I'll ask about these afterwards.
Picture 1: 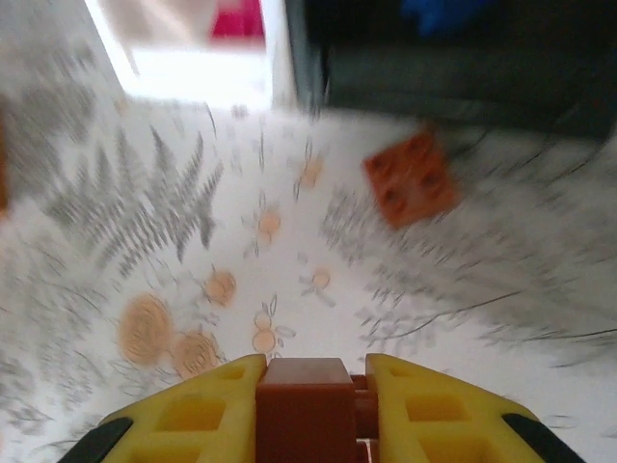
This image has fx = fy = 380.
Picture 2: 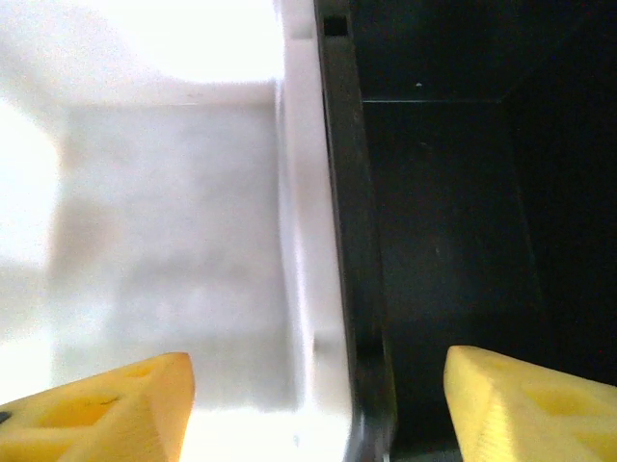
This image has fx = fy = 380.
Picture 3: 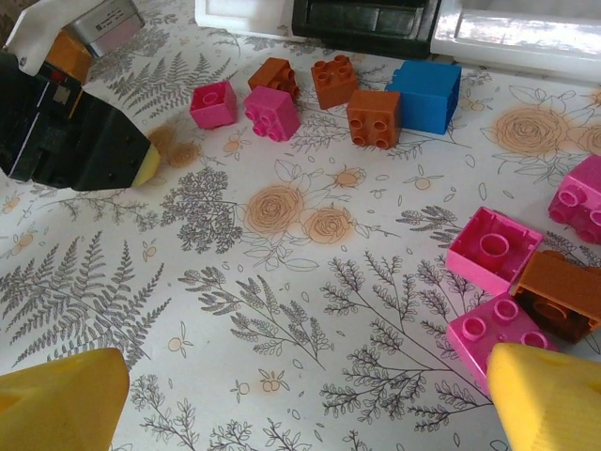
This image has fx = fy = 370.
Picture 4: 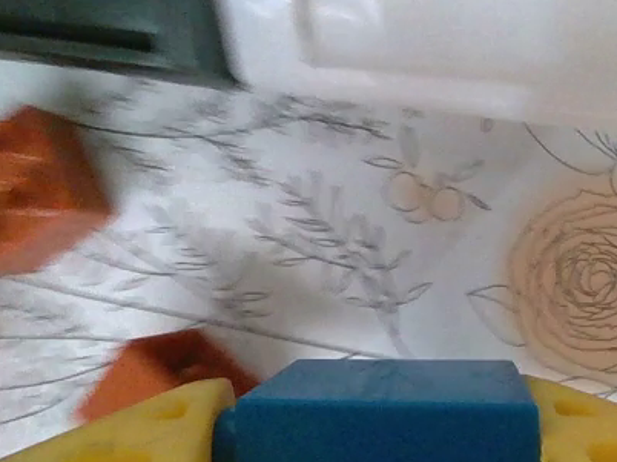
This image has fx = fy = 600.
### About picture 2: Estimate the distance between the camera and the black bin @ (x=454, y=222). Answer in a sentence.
Its depth is about 7.0 in.

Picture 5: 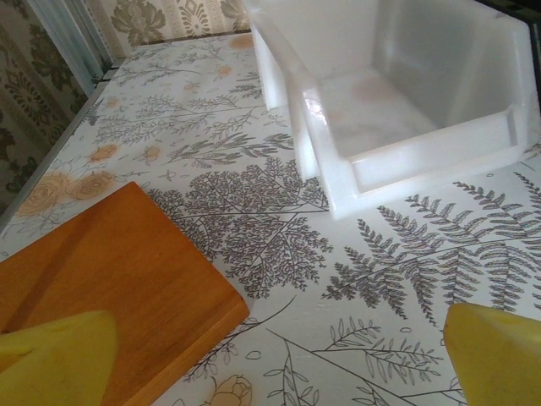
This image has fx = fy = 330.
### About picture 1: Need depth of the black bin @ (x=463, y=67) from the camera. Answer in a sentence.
It's about 5.3 in away.

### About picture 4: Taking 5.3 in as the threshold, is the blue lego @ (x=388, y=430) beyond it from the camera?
Nope

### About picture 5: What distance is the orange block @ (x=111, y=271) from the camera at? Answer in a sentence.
The depth is 6.8 in.

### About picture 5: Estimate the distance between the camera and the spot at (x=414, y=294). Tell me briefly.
Approximately 6.4 in.

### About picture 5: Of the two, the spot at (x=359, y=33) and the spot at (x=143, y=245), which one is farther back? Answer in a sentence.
That's the spot at (x=359, y=33).

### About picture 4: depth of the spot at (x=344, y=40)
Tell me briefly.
Approximately 4.4 in.

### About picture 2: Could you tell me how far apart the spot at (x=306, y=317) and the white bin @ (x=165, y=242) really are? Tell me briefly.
3.8 in

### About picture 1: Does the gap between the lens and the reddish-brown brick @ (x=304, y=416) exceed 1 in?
Yep

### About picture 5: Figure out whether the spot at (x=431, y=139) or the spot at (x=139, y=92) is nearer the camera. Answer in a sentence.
The spot at (x=431, y=139) sits closer.

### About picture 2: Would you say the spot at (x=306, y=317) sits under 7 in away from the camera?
Yep

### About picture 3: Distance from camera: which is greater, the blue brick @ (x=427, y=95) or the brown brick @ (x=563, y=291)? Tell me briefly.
Looks like the blue brick.

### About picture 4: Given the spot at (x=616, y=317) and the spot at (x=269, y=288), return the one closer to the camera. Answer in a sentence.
The nearer one is the spot at (x=616, y=317).

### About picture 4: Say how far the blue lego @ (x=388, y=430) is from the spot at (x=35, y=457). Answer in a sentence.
I get 1.6 in.

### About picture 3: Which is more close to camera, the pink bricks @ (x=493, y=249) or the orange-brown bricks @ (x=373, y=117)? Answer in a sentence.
It's the pink bricks.

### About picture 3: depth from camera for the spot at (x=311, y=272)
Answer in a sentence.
It's roughly 8.5 in from the lens.

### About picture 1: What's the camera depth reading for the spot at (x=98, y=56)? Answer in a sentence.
It's about 11.5 in away.

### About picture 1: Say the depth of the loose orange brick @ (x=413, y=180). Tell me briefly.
Close to 6.1 in.

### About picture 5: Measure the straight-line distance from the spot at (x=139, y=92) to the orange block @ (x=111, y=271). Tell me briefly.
8.9 in or so.

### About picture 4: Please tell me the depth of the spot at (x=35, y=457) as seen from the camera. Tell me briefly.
Roughly 2.9 in from the viewpoint.

